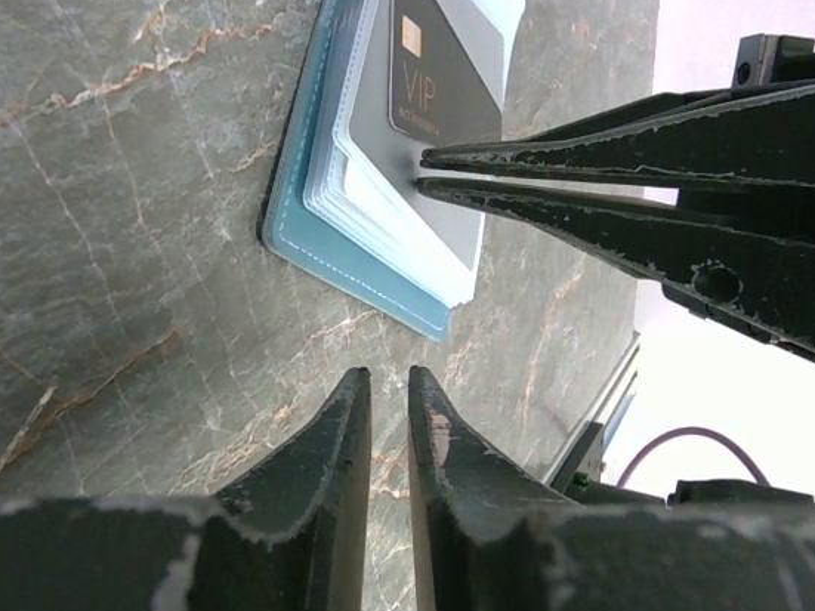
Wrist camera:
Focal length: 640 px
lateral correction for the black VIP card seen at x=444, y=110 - Right
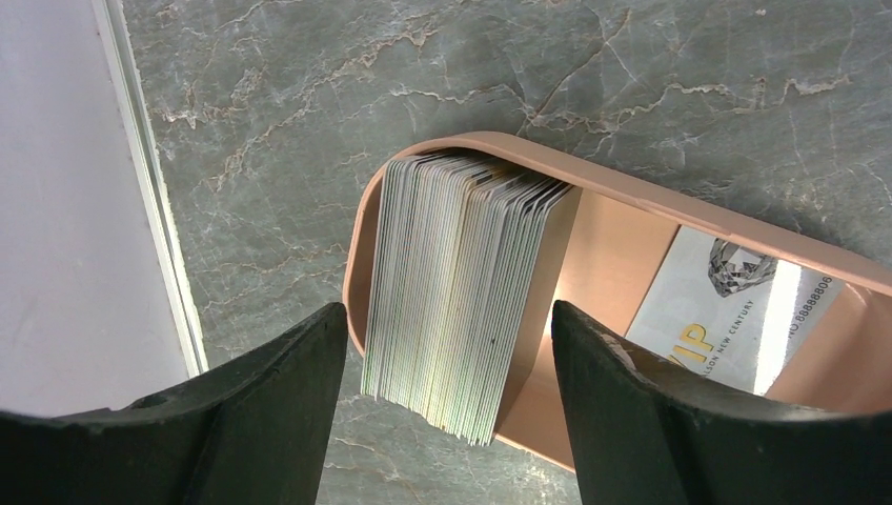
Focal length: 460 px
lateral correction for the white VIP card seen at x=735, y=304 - Right
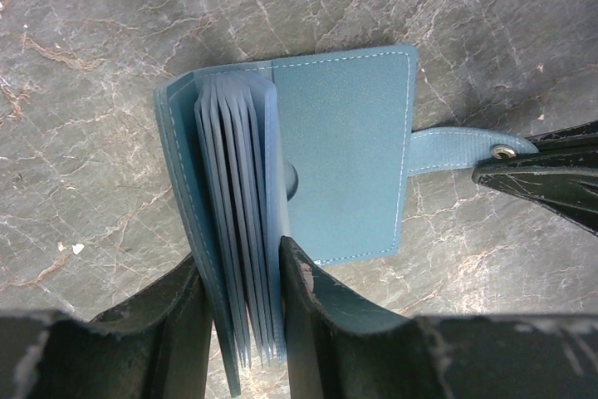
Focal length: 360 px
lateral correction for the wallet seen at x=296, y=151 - Right
